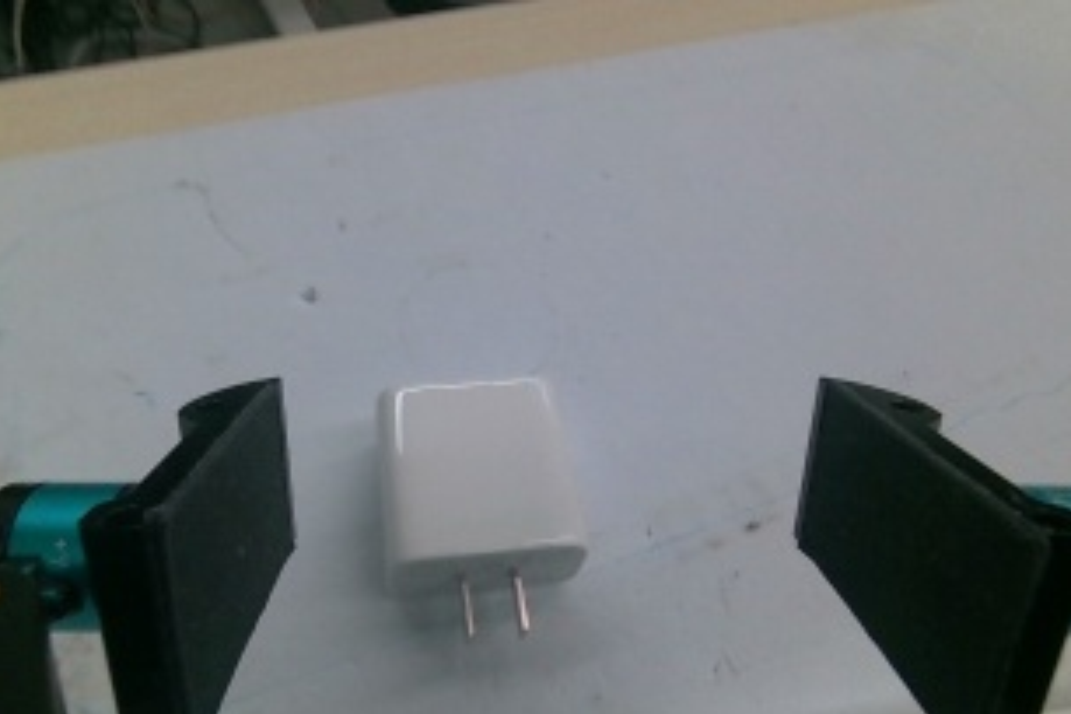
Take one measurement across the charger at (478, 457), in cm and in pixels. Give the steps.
Physical size ≈ 5.2 cm
Endpoints: (473, 382), (487, 588)
Apparent size = √((487 - 473)² + (588 - 382)²) = 206 px
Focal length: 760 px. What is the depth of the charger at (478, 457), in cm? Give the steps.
Depth = focal length × physical size / apparent size = 760 × 5.2 / 206 = 19.2 cm
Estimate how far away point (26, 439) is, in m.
0.208
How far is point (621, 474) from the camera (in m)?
0.217
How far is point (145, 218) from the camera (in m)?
0.255
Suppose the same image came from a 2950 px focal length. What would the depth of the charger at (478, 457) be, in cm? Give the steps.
Depth = focal length × physical size / apparent size = 2950 × 5.2 / 206 = 74.5 cm
